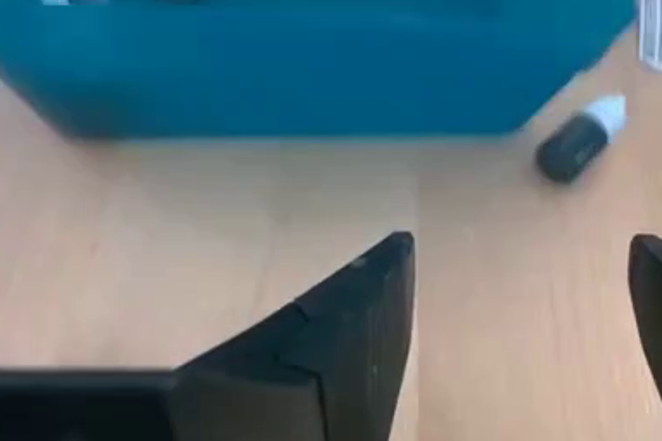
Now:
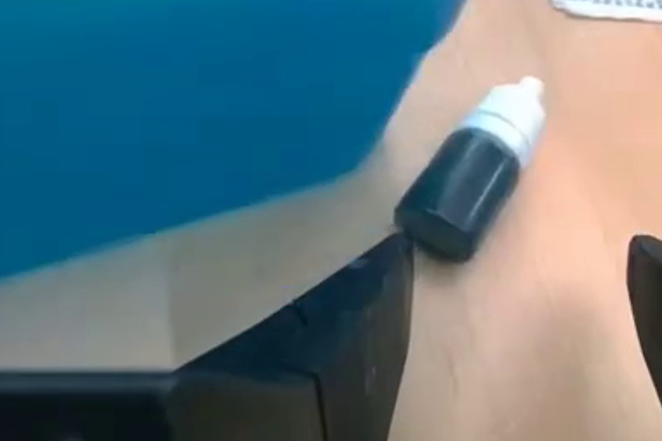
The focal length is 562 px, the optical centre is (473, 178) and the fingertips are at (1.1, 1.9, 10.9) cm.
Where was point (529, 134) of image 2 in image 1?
[616, 125]
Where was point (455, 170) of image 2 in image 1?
[572, 134]
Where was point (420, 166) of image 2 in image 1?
[549, 133]
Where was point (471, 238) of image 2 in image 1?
[574, 173]
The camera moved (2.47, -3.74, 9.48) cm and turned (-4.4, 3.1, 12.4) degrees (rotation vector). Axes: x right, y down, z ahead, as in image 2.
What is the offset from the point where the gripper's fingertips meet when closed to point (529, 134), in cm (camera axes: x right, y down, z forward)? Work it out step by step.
In image 1: (616, 125)
Lens distortion: small
With the camera's turn undone = (616, 125) rotated by (4.4, -3.1, -12.4) degrees = (566, 56)
Disparity in y = 56 − 134 = -78 px
Pixels from centre = 56 − 178 = -122 px
Depth = (focal length × move down − pixels from centre × move ahead) / disparity = (562 × (-3.74) − (-122) × 9.48) / (-78) = (-2101.88 − (-1156.56)) / (-78) = -945.32 / (-78) = 12.1 cm
Right of the camera = (x − centre x) × depth / focal length = (529 − 473) × 12.1 / 562 = 1.2 cm
Down from the camera = (y − centre y) × depth / focal length = (134 − 178) × 12.1 / 562 = -0.9 cm
Offset = (right, down, depth) − fingertips = (1.2, -0.9, 12.1) − (1.1, 1.9, 10.9) = (0.1, -2.8, 1.2) cm
If I closed now, would that point be between the fingertips? no
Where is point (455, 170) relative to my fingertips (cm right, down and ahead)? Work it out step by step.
In image 1: (572, 134)
Lens distortion: small
With the camera's turn undone = (572, 134) rotated by (4.4, -3.1, -12.4) degrees = (526, 74)
Disparity in y = 74 − 170 = -96 px
Pixels from centre = 74 − 178 = -104 px
Depth = (focal length × move down − pixels from centre × move ahead) / disparity = (562 × (-3.74) − (-104) × 9.48) / (-96) = (-2101.88 − (-985.92)) / (-96) = -1115.96 / (-96) = 11.6 cm
Right of the camera = (x − centre x) × depth / focal length = (455 − 473) × 11.6 / 562 = -0.4 cm
Down from the camera = (y − centre y) × depth / focal length = (170 − 178) × 11.6 / 562 = -0.2 cm
Offset = (right, down, depth) − fingertips = (-0.4, -0.2, 11.6) − (1.1, 1.9, 10.9) = (-1.5, -2.1, 0.7) cm
If I closed now, would that point be between the fingertips? maybe
